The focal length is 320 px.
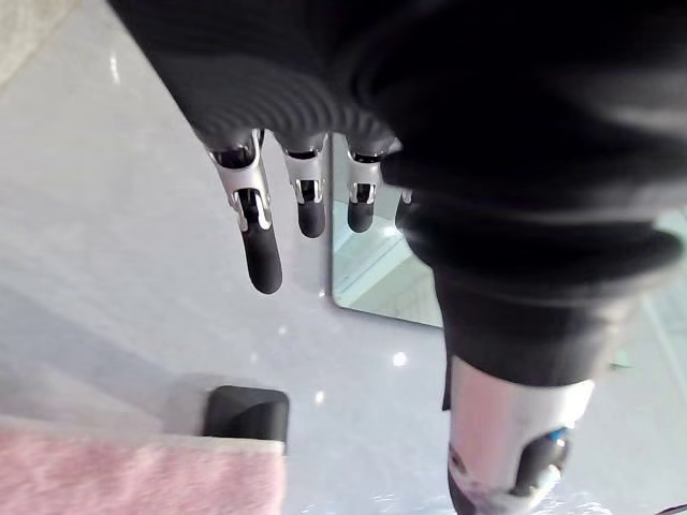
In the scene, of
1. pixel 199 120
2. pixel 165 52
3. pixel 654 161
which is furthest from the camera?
pixel 199 120

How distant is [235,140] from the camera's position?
9.5 cm

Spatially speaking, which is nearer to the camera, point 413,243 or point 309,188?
point 413,243

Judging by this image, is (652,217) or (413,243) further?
(413,243)

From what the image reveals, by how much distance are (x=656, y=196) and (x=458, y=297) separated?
0.111 feet

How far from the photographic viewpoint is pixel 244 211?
132mm

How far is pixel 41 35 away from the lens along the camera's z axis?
0.24 meters

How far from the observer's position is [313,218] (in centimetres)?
17.2

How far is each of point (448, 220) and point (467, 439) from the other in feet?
0.19

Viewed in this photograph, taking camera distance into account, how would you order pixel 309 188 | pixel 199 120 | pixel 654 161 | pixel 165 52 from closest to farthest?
pixel 654 161 → pixel 165 52 → pixel 199 120 → pixel 309 188

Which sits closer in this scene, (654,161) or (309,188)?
(654,161)

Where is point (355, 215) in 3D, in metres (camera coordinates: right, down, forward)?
(0.001, -0.027, 0.164)

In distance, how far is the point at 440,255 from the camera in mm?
65

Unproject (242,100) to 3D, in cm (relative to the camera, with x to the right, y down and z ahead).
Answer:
(-2.6, -3.9, 7.6)

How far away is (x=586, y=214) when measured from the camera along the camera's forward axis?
0.05 m

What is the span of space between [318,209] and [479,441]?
0.415 ft

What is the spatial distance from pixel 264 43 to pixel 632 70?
0.185ft

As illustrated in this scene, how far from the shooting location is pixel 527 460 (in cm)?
7.6

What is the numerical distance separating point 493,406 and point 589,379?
1.9cm

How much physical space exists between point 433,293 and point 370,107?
0.983ft

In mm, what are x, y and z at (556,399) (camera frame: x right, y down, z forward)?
(40, 26, 65)

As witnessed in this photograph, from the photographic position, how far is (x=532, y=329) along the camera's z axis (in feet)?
0.20

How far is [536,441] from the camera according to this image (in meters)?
0.07
